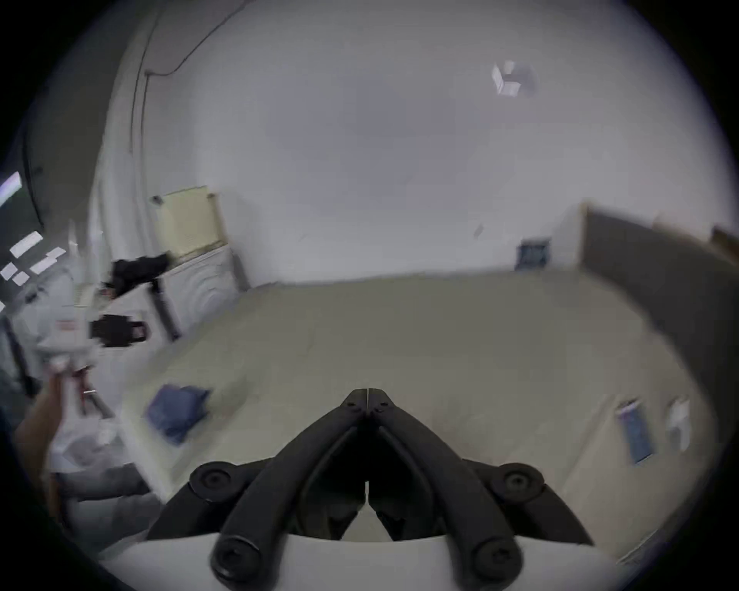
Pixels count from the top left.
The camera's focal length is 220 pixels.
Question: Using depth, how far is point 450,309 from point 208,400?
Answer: 0.825 m

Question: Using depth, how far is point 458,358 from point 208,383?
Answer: 0.730 m

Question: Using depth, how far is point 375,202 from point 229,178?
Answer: 1.094 m

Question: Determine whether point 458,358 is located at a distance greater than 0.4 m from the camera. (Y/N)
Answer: Y

